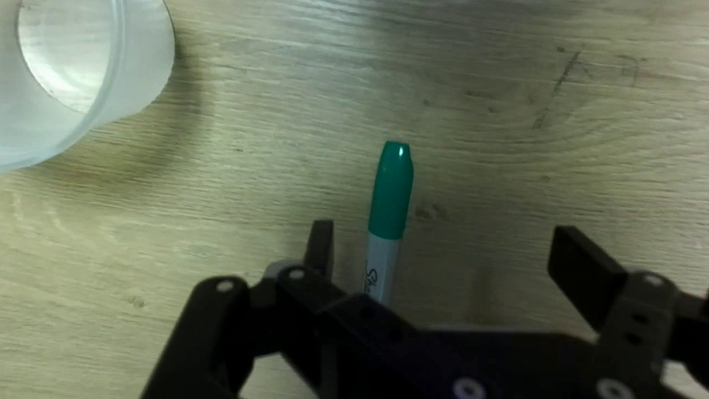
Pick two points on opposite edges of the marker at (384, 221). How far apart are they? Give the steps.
Actual span ≈ 2.0 cm
Edge pixels: (369, 219), (405, 225)
Span in pixels = √((405 − 369)² + (225 − 219)²) = 36 px
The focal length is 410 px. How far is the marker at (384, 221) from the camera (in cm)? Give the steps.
Depth = focal length × actual span / span in pixels = 410 × 2.0 / 36 = 22.8 cm
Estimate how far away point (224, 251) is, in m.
0.238
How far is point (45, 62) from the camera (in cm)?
21.7
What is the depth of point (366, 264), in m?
0.237
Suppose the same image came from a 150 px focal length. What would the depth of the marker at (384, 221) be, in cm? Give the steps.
Depth = focal length × actual span / span in pixels = 150 × 2.0 / 36 = 8.3 cm
